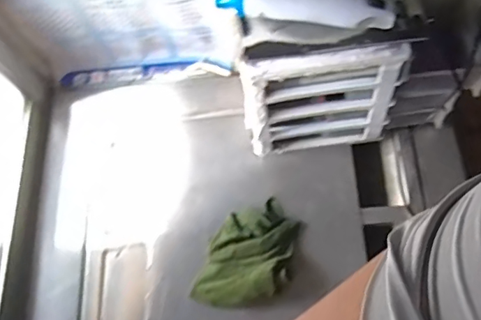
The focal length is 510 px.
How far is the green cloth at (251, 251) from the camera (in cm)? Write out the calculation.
Edges: (272, 196), (226, 307)
Actual span ≈ 17.9 cm
Apparent span = √((272 - 226)² + (307 - 196)²) = 120 px
Distance = focal length × actual span / apparent span = 510 × 17.9 / 120 = 76.1 cm
